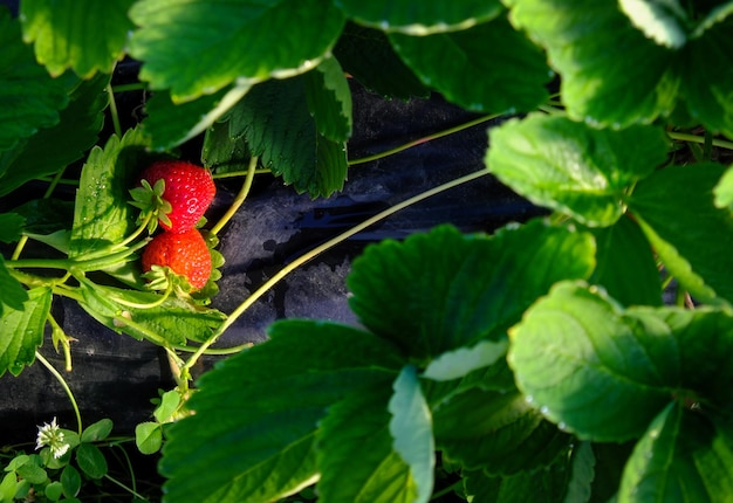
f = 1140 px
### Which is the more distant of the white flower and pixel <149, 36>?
white flower

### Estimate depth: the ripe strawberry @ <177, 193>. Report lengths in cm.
45.9

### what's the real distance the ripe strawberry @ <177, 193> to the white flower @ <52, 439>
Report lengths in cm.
15.3

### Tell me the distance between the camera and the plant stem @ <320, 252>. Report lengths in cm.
50.3

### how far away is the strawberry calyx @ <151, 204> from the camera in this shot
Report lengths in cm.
45.9

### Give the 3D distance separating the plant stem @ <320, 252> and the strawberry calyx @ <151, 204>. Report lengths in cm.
8.2

